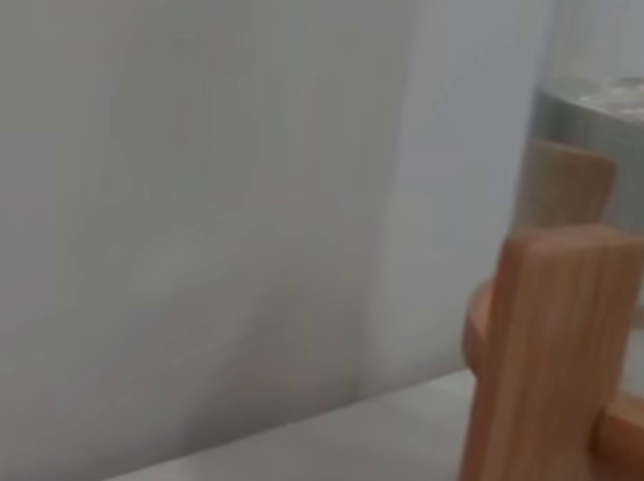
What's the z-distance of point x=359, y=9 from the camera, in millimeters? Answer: 436mm from the camera.
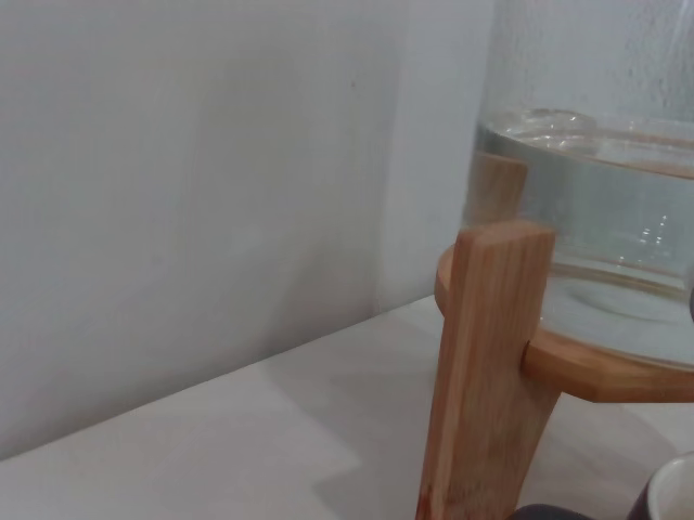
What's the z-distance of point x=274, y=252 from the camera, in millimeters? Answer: 397mm from the camera.
